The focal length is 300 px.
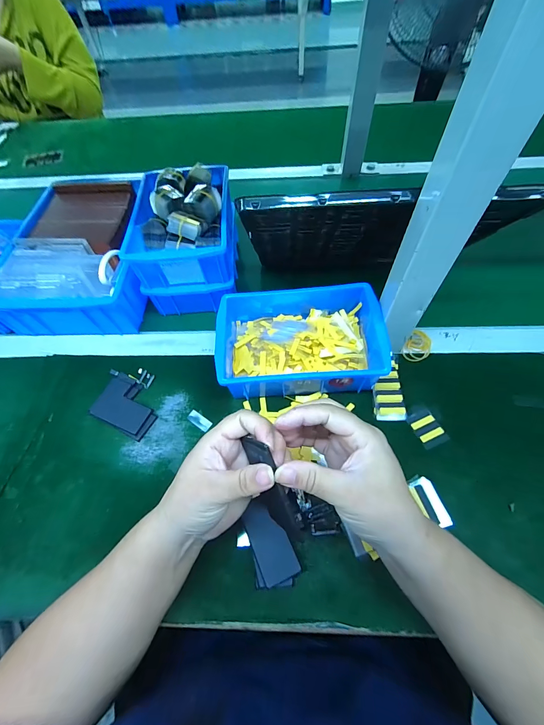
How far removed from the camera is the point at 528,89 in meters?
0.17

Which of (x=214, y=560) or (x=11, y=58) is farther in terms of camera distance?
(x=11, y=58)

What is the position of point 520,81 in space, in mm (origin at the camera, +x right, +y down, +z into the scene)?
(139, -158, 170)

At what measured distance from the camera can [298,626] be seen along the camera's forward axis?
27.9 centimetres

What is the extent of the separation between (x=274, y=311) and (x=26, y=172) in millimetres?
814

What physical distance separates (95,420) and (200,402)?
133mm

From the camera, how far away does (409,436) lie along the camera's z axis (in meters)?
0.36

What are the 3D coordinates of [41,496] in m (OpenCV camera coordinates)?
(-0.264, 0.154, 0.347)

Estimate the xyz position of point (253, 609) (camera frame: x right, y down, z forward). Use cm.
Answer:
(-1.7, 23.5, 28.8)

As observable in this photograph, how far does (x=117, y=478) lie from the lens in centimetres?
35.6

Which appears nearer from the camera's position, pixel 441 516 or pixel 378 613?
pixel 378 613

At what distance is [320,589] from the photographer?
0.961 feet

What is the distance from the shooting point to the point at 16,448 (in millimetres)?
377

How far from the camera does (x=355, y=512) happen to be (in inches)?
7.87

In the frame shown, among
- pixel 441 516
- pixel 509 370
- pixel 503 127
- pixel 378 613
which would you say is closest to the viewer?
pixel 503 127

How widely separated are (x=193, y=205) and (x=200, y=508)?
37.1 centimetres

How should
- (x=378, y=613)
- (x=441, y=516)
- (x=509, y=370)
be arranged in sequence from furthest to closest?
(x=509, y=370) > (x=441, y=516) > (x=378, y=613)

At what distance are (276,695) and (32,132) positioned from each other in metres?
1.24

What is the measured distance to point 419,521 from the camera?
0.20m

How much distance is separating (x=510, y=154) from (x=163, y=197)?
37.5 centimetres

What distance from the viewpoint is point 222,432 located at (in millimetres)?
238

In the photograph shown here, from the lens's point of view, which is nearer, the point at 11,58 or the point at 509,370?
the point at 509,370

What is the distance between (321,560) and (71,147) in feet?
3.46
